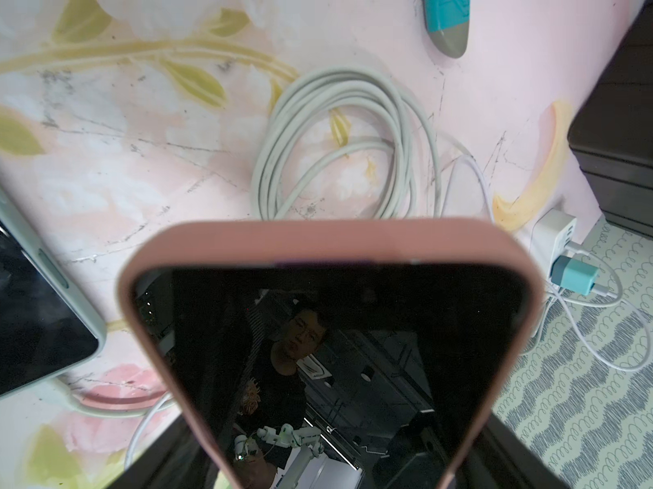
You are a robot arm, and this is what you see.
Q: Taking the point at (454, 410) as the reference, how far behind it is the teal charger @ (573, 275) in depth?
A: 31.9 centimeters
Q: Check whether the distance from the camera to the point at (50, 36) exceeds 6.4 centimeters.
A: yes
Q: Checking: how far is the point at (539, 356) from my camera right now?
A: 60.7 centimeters
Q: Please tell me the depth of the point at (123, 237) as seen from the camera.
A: 15.0 centimeters
